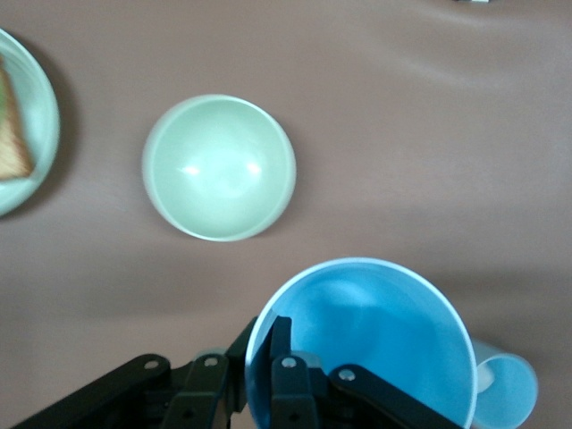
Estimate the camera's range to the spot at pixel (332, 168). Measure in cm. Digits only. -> 38.7
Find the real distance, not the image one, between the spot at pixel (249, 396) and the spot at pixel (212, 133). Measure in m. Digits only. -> 0.282
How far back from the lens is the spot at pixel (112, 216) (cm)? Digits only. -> 36.4
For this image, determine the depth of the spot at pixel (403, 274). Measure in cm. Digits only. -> 14.4
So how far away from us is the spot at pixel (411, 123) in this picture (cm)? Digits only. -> 39.5
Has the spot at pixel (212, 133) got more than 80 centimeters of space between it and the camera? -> No
